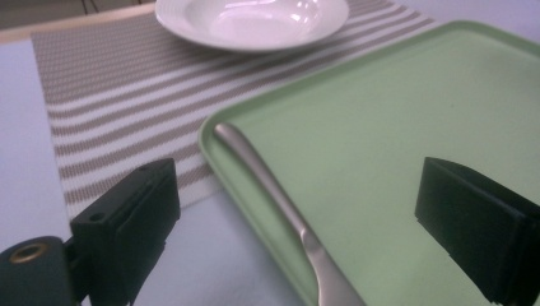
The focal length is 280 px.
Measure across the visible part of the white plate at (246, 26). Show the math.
Real size ≈ 17.3 cm
Opposite edges: (163, 26), (340, 26)
Size in pixels = 340 - 163 = 177 px
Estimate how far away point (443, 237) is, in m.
0.081
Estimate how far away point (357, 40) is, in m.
0.327
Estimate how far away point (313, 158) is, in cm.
20.1
